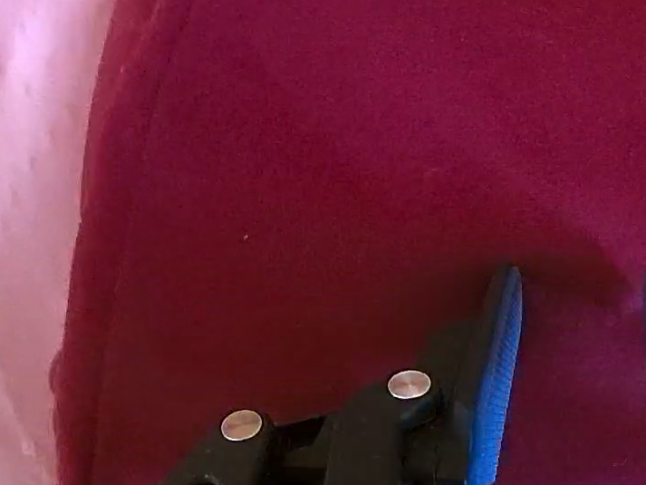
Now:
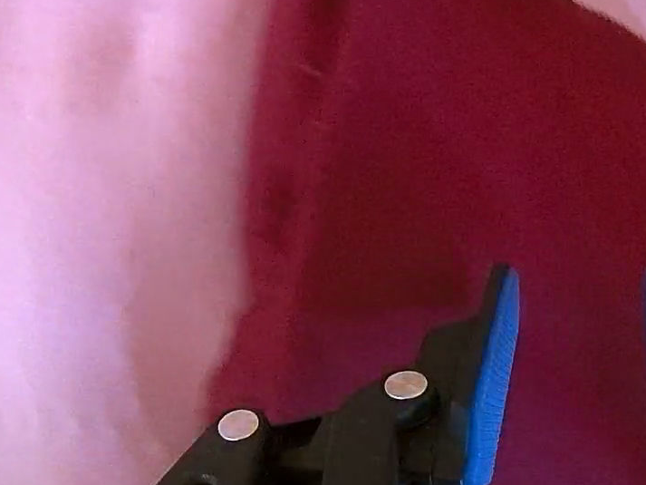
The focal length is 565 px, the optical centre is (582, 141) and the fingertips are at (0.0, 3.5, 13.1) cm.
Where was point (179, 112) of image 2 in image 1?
[43, 115]
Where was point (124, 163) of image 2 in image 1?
out of view
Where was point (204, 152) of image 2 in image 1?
[64, 146]
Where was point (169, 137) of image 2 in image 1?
[34, 140]
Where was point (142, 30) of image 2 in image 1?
[13, 48]
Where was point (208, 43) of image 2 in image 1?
[70, 42]
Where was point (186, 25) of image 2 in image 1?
[52, 32]
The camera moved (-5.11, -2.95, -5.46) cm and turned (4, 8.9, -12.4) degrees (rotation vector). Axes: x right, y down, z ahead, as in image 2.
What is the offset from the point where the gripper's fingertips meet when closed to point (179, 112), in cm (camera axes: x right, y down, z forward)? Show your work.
In image 1: (43, 115)
Lens distortion: too large to triangulate
Estimated depth ≈ 14.3 cm
Right of the camera ≈ -12.5 cm
Down from the camera ≈ -0.9 cm
Offset = (right, down, depth) - fingertips = (-12.5, -0.9, 14.3) - (0.0, 3.5, 13.1) = (-12.5, -4.4, 1.2) cm
Between the fingers? no
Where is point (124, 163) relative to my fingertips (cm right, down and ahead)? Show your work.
In image 1: out of view, so can't triangulate
Estimated depth ≈ 12.2 cm
Right of the camera ≈ -13.1 cm
Down from the camera ≈ 0.6 cm
Offset = (right, down, depth) - fingertips = (-13.1, 0.6, 12.2) - (0.0, 3.5, 13.1) = (-13.1, -2.9, -0.9) cm
Between the fingers? no
